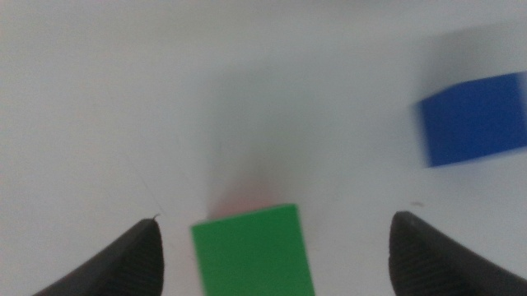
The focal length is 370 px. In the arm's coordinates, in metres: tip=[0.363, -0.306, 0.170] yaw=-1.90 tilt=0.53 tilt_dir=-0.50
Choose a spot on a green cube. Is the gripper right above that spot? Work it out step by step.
Green cube: at (249, 242)
Going straight down, the gripper lands at: (262, 226)
Gap right in the image ≈ -0.007 m
Gap up in the image ≈ -0.008 m
Image right, in the arm's axes = (cos(yaw), sin(yaw)) = (cos(-1.90), sin(-1.90)) = (-0.323, -0.946)
Image up, in the arm's axes = (-sin(yaw), cos(yaw)) = (0.946, -0.323)
Move = gap right · image right + gap up · image up = -0.007 · (-0.323, -0.946) + (-0.008) · (0.946, -0.323) = (-0.005, 0.009) m
New position = tip + move = (0.363, -0.306) + (-0.005, 0.009) = (0.358, -0.297) m
Distance to move = √((-0.005)² + 0.009²) = 0.010 m
Lined up (within 0.02 m)? 0.010 < 0.02, so yes
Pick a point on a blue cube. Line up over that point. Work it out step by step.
Blue cube: at (473, 114)
Going straight down, the gripper lands at: (262, 226)
Gap right in the image ≈ 0.139 m
Gap up in the image ≈ 0.061 m
Image right, in the arm's axes = (cos(yaw), sin(yaw)) = (cos(-1.90), sin(-1.90)) = (-0.323, -0.946)
Image up, in the arm's axes = (-sin(yaw), cos(yaw)) = (0.946, -0.323)
Move = gap right · image right + gap up · image up = 0.139 · (-0.323, -0.946) + 0.061 · (0.946, -0.323) = (0.013, -0.151) m
New position = tip + move = (0.363, -0.306) + (0.013, -0.151) = (0.376, -0.457) m
Distance to move = √(0.013² + (-0.151)²) = 0.152 m
Lined up before moving (within 0.02 m)? 0.152 ≥ 0.02, so no
